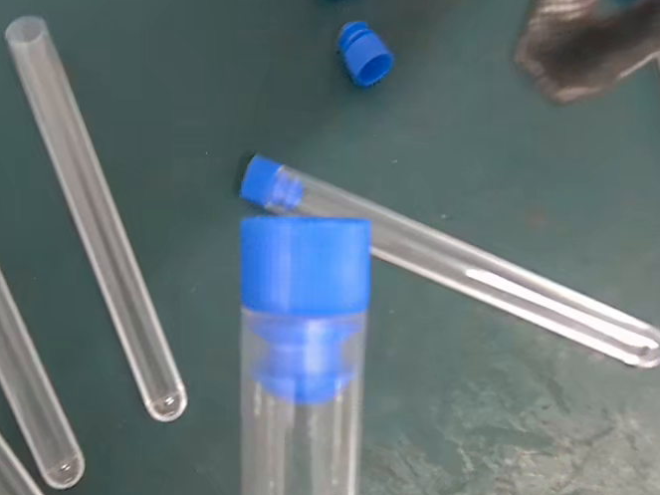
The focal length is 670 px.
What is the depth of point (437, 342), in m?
0.238
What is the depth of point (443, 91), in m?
0.257
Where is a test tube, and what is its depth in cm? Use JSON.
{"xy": [39, 64], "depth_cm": 25.3}
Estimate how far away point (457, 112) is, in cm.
25.6
